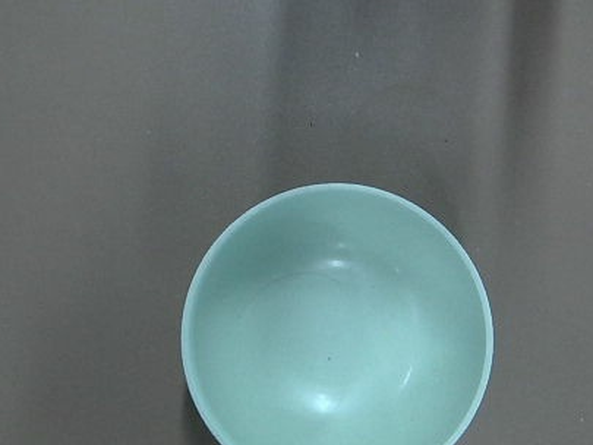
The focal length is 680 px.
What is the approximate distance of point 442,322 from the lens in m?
0.32

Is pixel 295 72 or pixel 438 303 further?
pixel 295 72

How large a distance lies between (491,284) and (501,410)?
0.07 m

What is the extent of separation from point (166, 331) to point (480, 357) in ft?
0.52

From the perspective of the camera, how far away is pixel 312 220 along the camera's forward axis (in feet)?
1.05

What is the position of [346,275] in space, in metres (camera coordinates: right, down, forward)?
(0.026, 0.027, 0.345)

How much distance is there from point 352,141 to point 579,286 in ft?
0.46

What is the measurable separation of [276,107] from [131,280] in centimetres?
11.8

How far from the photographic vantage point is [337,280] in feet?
1.13

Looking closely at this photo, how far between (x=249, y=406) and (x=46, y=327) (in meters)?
0.11

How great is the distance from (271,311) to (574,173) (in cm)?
17.4

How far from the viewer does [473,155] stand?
0.36 metres

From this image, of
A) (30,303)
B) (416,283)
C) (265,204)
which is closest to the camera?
(265,204)

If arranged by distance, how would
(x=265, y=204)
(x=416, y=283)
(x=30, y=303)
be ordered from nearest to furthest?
(x=265, y=204) → (x=416, y=283) → (x=30, y=303)

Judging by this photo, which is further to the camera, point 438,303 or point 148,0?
point 148,0

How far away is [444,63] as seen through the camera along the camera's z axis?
1.191ft

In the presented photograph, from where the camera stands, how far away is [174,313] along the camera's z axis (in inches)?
13.68

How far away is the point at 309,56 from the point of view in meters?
0.36

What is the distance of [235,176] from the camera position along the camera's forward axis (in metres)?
0.36

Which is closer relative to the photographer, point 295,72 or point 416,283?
point 416,283

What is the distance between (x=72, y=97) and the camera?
36.2cm

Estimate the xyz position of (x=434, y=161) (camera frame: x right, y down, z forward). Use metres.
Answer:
(0.072, -0.032, 0.357)

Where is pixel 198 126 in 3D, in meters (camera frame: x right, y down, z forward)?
(-0.051, -0.050, 0.360)
